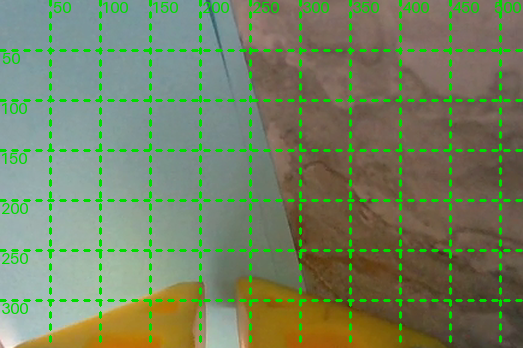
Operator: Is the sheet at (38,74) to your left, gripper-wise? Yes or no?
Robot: yes
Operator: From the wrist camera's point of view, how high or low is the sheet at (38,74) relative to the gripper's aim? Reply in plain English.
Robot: Relative to where the jaws point in the wrist view, the sheet at (38,74) is 3.8cm up.
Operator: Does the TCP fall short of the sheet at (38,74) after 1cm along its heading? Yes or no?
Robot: yes
